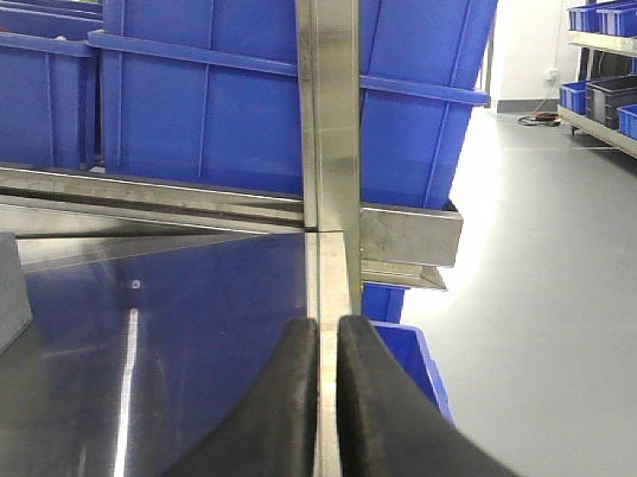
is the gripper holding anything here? no, it doesn't look like the gripper is holding anything.
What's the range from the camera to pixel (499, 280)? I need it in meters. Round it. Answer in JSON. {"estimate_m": 2.23}
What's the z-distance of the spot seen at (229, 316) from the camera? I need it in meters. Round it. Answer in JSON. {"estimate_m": 0.50}
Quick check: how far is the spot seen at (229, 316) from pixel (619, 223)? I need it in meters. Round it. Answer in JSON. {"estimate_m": 2.66}
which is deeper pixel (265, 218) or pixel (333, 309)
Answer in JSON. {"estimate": "pixel (265, 218)"}
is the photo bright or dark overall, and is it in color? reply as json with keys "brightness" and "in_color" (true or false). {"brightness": "bright", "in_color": true}
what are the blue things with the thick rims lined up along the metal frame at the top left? they look like blue plastic bins.
